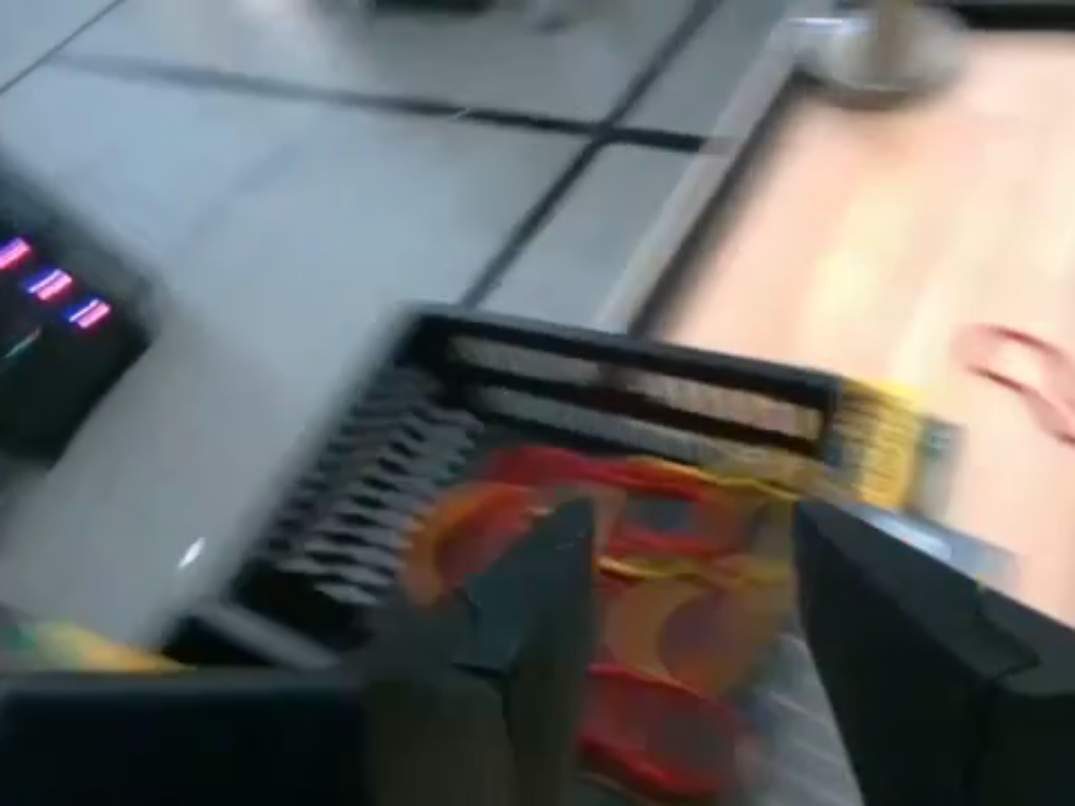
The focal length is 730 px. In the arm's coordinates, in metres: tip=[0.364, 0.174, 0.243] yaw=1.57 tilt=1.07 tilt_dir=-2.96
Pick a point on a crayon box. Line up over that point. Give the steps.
Crayon box: at (883, 444)
Spot straight below the gripper: (799, 730)
Gap right in the picture ≈ 0.047 m
Gap up in the picture ≈ 0.152 m
Picture right, in the arm's axes = (cos(yaw), sin(yaw)) = (cos(1.57), sin(1.57)) = (0.001, 1.000)
Picture up, in the arm's axes = (-sin(yaw), cos(yaw)) = (-1.000, 0.001)
Move = gap right · picture right + gap up · picture up = 0.047 · (0.001, 1.000) + 0.152 · (-1.000, 0.001) = (-0.152, 0.047) m
New position = tip + move = (0.364, 0.174) + (-0.152, 0.047) = (0.212, 0.221) m
Distance to move = √((-0.152)² + 0.047²) = 0.159 m
Lined up already (within 0.02 m)? 0.159 ≥ 0.02, so no
